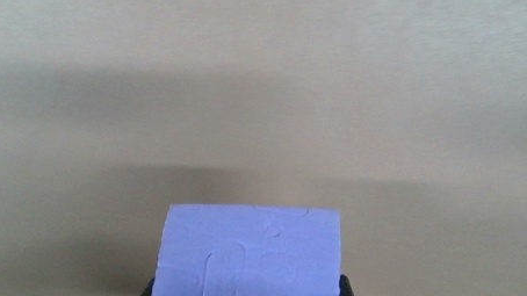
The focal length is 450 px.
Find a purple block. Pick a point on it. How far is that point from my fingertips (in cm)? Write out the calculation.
Where the fingertips would meet: pixel (249, 294), depth ≈ 16.4 cm
Purple block: pixel (246, 286), depth ≈ 13.5 cm
Ahead = object depth − fingertip depth = 13.5 − 16.4 = -2.9 cm
Right of the fingertips ≈ 0.1 cm
Down from the fingertips ≈ -1.3 cm
Distance = √(ahead² + right² + down²) = √((-2.9)² + 0.1² + (-1.3)²) = 3.2 cm
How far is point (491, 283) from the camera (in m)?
0.28
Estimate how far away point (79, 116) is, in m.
0.27
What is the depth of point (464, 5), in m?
0.25
